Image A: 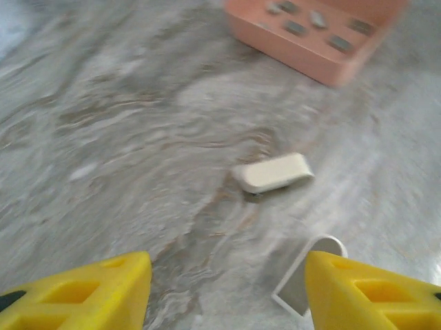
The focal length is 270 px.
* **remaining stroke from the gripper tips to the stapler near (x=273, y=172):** 5 inches
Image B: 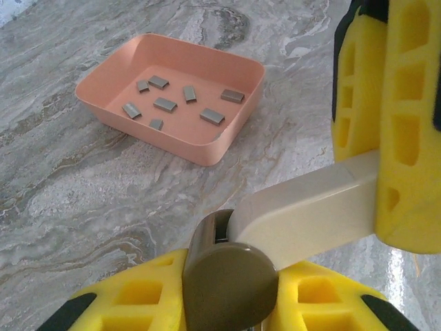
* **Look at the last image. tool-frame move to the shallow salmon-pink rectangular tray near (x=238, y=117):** right by 0 inches, up by 0 inches, forward by 7 inches
